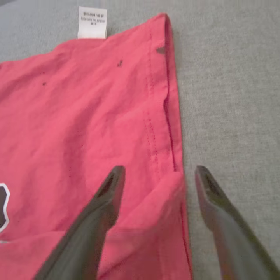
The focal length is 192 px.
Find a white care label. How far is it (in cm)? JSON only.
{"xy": [93, 22], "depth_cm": 17.9}
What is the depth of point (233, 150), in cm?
13.8
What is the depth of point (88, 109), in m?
0.16
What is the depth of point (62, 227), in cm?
13.9
